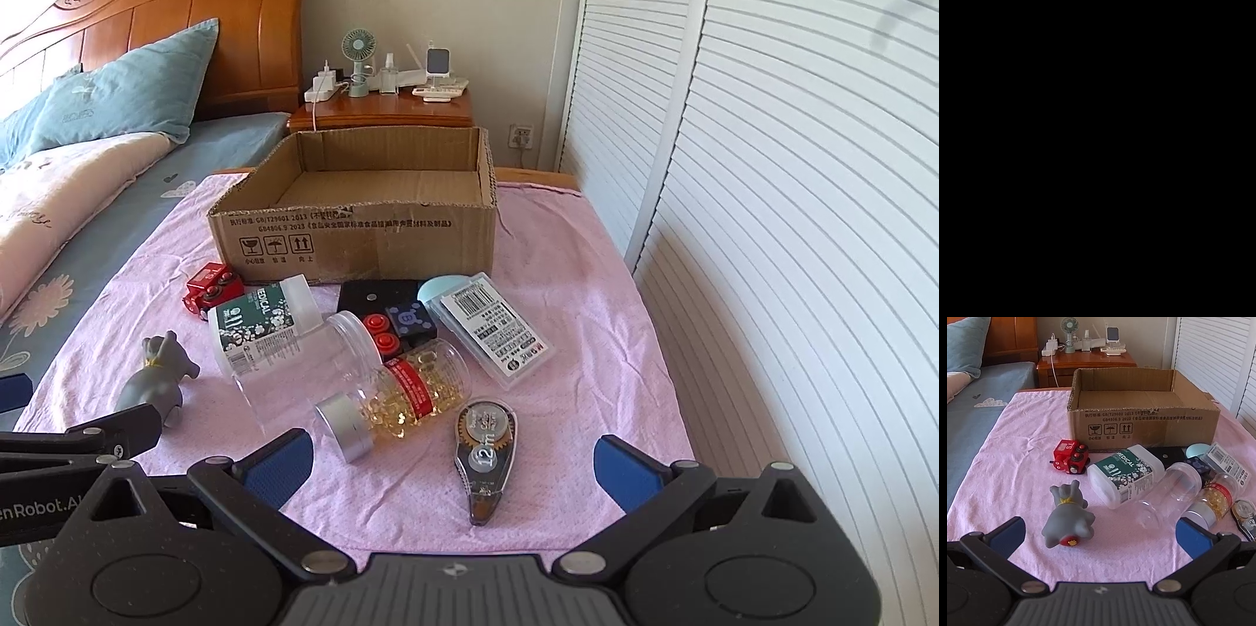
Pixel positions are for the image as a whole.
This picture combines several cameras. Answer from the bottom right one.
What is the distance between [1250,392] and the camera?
632 mm

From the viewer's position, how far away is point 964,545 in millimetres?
79

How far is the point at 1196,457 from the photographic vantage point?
0.332 m

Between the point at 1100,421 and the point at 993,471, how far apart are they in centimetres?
18.8

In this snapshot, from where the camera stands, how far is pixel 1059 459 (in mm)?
332

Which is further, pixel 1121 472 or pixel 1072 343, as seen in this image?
pixel 1072 343

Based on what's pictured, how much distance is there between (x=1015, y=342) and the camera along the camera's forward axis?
1.032 metres

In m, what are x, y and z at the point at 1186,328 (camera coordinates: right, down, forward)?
(0.489, -0.818, 1.078)

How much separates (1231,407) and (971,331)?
1227 mm

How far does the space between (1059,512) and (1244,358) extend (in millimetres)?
789

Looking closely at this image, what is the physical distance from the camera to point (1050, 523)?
23.5 cm

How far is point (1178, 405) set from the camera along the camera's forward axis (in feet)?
1.610

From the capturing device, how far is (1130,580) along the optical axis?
0.722ft

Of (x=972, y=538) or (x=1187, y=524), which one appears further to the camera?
(x=1187, y=524)

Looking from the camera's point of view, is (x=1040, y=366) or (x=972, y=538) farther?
(x=1040, y=366)

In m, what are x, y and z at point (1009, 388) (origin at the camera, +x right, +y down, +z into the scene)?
(-0.359, -0.321, 0.814)

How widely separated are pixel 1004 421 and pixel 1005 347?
86.9 cm

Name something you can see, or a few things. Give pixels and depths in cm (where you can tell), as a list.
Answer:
- open cardboard box [1144,424]: 34.9 cm
- wooden nightstand [1085,365]
- grey elephant toy [1068,516]: 23.3 cm
- white medical bottle [1125,474]: 28.0 cm
- clear jar [1168,495]
- red toy truck [1072,457]: 33.2 cm
